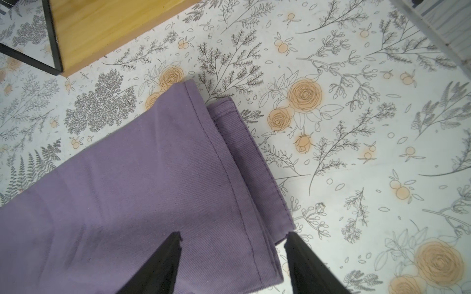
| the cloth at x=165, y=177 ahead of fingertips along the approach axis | 3.7 inches. |
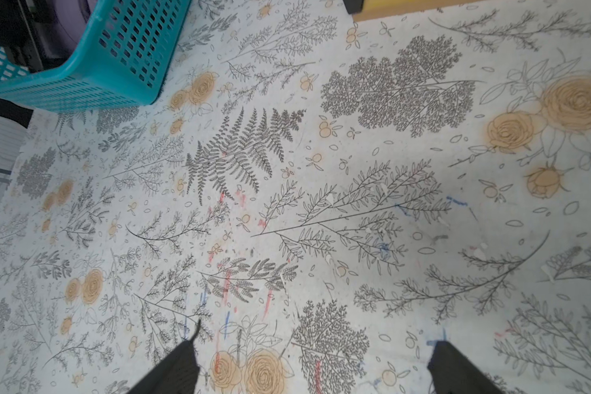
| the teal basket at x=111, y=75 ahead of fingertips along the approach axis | 11.0 inches. |
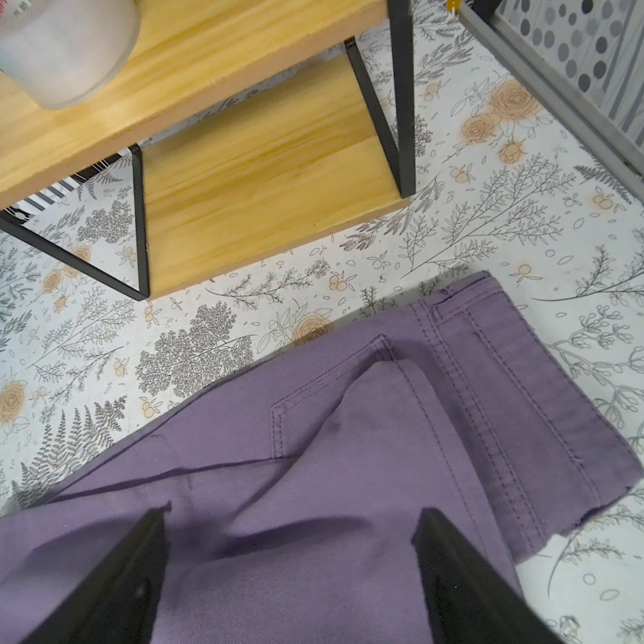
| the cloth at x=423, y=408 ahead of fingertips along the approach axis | 5.1 inches. |
